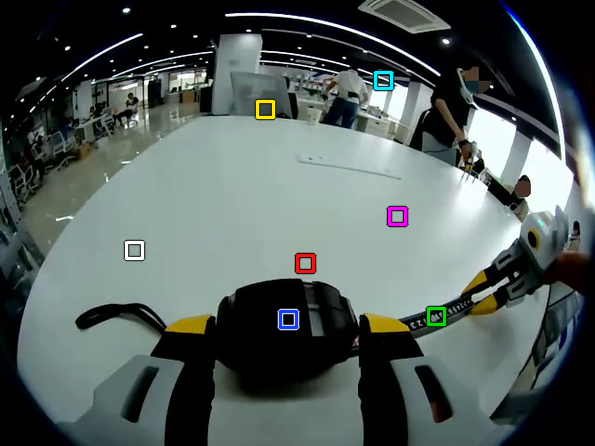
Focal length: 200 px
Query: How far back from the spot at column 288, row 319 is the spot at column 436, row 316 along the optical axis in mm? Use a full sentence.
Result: Along the optical axis, the spot at column 436, row 316 lies beyond the spot at column 288, row 319 by 83 mm.
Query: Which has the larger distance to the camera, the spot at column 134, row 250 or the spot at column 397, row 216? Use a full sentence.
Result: In terms of distance to the camera, between the spot at column 134, row 250 and the spot at column 397, row 216 the larger belongs to the spot at column 397, row 216.
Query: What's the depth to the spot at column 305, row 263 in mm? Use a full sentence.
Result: The spot at column 305, row 263 sits 218 mm from the camera.
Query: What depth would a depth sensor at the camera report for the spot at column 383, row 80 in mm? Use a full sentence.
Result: The image puts the spot at column 383, row 80 at a depth of 4728 mm.
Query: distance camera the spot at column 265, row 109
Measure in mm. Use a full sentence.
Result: From the lens, the spot at column 265, row 109 is about 1025 mm away.
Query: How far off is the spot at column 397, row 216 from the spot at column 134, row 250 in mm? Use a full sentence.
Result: A string stretched from the spot at column 134, row 250 to the spot at column 397, row 216 would measure 419 mm.
